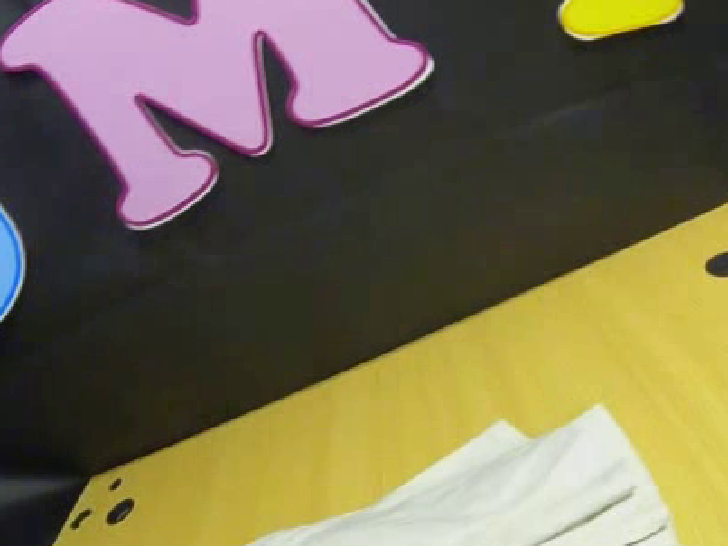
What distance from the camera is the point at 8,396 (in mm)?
636

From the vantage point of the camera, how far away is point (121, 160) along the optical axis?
21.87 inches

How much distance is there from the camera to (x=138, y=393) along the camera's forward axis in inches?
27.26

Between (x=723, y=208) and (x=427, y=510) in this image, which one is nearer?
(x=427, y=510)

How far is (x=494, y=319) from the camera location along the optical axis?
2.413 feet

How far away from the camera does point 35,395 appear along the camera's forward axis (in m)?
0.649

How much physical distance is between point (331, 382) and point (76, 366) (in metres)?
0.338

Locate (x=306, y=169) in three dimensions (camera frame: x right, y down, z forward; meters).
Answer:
(-0.060, -0.129, 0.617)

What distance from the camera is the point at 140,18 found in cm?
50.0

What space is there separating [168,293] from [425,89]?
1.266 feet

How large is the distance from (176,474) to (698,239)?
2.664 feet

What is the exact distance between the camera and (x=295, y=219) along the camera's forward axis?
640 millimetres

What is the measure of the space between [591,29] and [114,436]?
2.792 feet

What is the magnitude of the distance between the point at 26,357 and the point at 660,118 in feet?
2.850

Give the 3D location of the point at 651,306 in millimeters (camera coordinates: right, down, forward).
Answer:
(330, 31, 609)

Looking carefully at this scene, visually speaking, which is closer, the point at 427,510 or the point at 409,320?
the point at 427,510

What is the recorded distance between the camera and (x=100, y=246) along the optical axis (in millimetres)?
591

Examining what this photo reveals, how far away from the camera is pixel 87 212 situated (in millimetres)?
570

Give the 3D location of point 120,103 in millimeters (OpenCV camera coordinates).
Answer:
(-239, -204, 531)

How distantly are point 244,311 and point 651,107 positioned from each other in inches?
23.19

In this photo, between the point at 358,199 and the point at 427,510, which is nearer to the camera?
the point at 427,510
